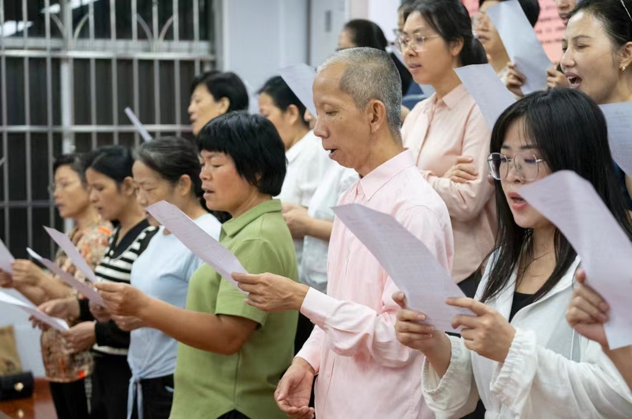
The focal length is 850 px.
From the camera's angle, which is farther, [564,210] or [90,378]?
[90,378]

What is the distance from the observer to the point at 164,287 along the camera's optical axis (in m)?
2.51

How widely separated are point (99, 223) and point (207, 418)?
1732 millimetres

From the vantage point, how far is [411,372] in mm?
1660

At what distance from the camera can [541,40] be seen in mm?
3525

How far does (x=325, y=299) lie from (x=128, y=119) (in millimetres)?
4278

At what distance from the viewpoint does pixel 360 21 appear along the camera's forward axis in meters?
3.22

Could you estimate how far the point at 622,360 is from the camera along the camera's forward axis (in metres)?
1.18

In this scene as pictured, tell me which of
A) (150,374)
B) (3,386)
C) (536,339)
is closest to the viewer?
(536,339)

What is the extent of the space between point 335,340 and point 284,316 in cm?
57

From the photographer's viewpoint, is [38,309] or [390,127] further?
[38,309]

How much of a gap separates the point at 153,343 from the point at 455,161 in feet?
3.49

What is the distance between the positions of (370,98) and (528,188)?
0.75 metres

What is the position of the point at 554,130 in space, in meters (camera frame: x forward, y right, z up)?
(1.40, 0.39, 0.13)

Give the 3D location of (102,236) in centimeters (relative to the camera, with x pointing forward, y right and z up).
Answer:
(334, -84, -10)

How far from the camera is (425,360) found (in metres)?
1.51

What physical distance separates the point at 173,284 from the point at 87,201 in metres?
1.40

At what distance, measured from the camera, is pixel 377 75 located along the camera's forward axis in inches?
68.0

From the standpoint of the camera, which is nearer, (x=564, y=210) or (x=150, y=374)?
(x=564, y=210)

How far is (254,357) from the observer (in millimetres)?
2107

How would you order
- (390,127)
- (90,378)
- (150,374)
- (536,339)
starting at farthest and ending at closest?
1. (90,378)
2. (150,374)
3. (390,127)
4. (536,339)

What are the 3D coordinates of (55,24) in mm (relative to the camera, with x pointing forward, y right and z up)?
(5426, -1664, 1178)

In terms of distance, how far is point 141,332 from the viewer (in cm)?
262
